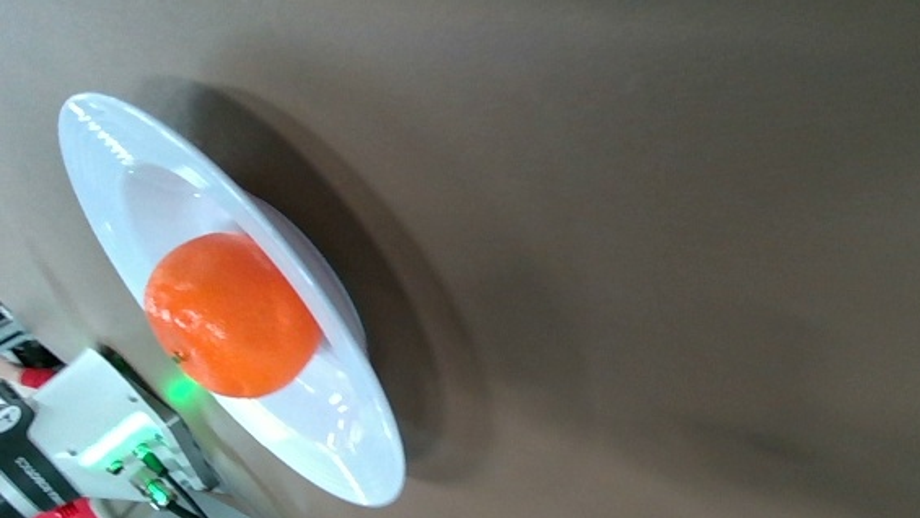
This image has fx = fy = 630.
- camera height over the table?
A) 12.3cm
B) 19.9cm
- A
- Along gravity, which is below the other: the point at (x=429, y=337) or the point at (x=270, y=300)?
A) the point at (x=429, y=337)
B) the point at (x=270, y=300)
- A
